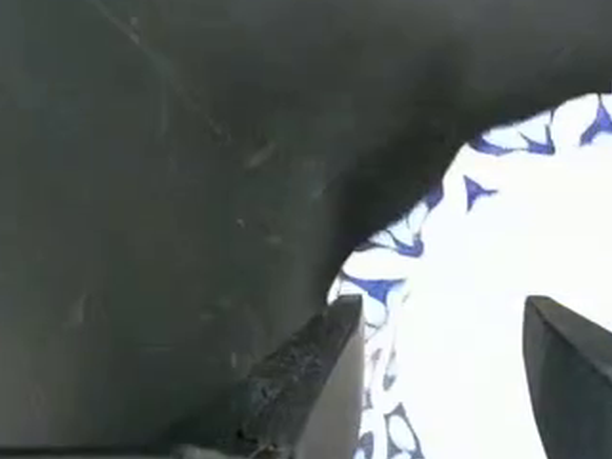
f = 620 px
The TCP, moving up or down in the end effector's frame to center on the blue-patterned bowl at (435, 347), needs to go 4 cm down.
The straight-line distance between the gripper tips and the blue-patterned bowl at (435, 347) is 7 cm.
